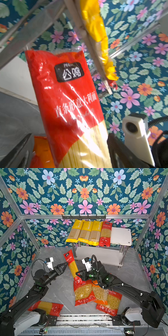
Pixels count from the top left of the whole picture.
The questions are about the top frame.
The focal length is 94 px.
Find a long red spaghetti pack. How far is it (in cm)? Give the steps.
Location: (70, 94)
Edges: (41, 116), (99, 101)
Span in pixels = √((99 − 41)² + (116 − 101)²) = 60 px
Physical span ≈ 9.9 cm
Depth = focal length × physical span / span in pixels = 94 × 9.9 / 60 = 15.5 cm
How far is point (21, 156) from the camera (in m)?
0.068
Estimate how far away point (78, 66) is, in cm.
16.0
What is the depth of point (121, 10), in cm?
52.5
